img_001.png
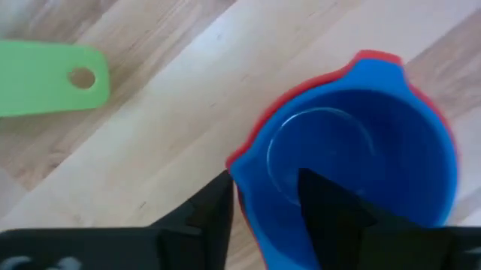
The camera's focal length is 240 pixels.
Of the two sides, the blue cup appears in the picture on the right.
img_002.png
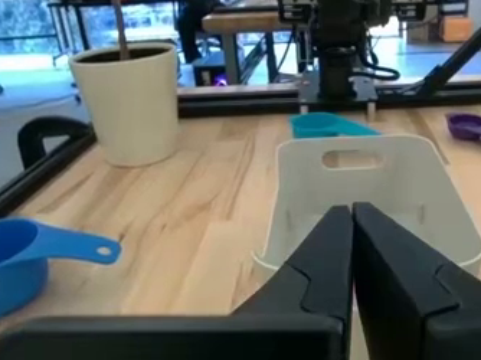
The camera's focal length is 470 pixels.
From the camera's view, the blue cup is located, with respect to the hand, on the left.
